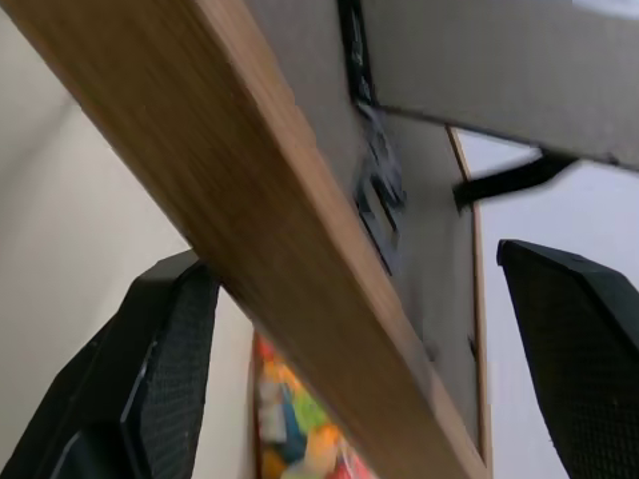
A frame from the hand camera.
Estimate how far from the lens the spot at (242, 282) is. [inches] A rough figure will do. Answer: Roughly 3 inches from the viewpoint.
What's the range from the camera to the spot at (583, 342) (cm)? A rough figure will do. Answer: Its depth is about 8 centimetres.
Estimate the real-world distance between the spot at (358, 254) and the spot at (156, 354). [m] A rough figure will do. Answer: I'd say 0.03 metres.
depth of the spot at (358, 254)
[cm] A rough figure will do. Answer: Estimated at 8 centimetres.
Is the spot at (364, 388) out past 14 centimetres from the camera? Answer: no
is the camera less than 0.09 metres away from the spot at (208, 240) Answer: yes
